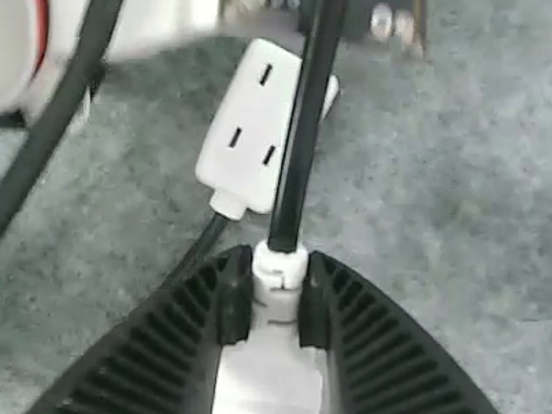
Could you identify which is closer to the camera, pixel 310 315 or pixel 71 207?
pixel 310 315

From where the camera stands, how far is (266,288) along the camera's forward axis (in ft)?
0.400

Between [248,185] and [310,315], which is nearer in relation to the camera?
[310,315]

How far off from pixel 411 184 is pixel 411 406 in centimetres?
12.7

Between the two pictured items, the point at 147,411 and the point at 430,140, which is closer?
the point at 147,411

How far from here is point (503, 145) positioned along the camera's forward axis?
0.203 meters

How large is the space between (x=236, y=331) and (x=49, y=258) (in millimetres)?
125

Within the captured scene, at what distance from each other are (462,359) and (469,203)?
5.3cm

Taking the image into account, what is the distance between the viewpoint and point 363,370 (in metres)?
0.096

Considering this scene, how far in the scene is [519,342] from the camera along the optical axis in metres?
0.209

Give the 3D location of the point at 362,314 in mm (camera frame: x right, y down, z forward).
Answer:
(15, 19, 109)

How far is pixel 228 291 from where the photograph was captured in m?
0.114

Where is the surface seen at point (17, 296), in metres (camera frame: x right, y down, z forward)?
(-0.088, 0.030, 0.220)

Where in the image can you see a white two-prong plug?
(265, 372)

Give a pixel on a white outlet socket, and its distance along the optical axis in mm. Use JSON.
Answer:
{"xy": [255, 121], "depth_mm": 194}

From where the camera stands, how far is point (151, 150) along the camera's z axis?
214mm

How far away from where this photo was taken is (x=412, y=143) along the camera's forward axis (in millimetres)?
206

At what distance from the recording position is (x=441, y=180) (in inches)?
8.13

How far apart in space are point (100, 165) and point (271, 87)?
0.067 metres
